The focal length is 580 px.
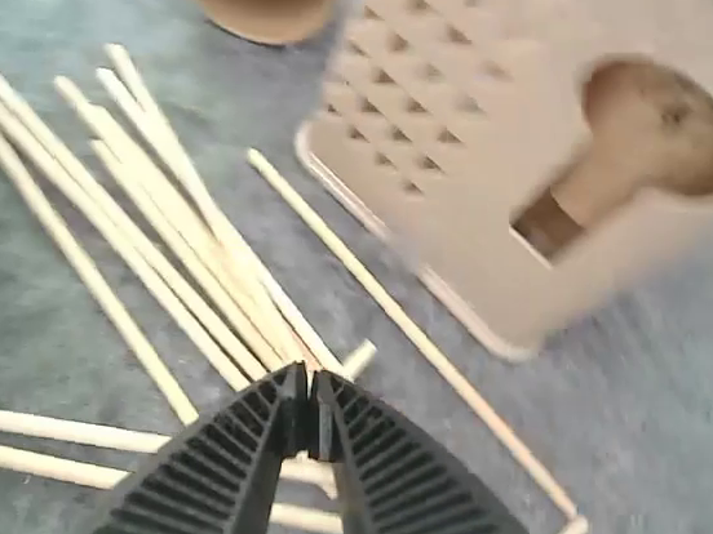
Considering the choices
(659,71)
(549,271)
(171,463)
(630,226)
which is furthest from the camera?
(549,271)

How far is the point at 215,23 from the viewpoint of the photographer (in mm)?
281

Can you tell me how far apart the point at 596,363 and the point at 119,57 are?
0.25 metres

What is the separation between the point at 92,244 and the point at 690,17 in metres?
0.20

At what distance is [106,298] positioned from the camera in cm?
20.2

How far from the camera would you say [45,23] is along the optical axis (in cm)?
24.7

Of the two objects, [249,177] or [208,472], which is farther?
[249,177]

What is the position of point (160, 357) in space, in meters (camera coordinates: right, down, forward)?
(-0.067, 0.031, 0.201)

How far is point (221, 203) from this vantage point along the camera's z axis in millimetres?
238

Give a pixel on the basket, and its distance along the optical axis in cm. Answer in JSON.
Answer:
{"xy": [512, 151], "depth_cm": 19.8}

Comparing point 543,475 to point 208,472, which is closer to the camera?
point 208,472

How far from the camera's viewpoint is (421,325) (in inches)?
9.67

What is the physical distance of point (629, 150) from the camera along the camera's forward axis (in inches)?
6.94

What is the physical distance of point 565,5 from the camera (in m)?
0.16

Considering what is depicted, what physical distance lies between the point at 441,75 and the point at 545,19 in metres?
0.04

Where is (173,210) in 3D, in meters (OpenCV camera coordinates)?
(-0.071, -0.022, 0.225)

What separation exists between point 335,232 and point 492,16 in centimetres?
10.9

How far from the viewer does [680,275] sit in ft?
1.05
